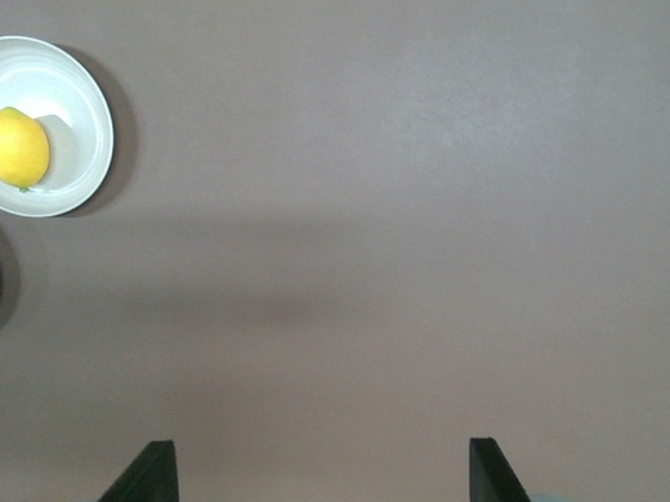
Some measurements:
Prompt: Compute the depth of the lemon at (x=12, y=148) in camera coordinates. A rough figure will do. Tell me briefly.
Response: Somewhere near 22 inches.

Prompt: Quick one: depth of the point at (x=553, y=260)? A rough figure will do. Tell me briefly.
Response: About 23 inches from the camera.

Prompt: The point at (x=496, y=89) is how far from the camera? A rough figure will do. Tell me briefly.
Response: Depth: 22 inches.

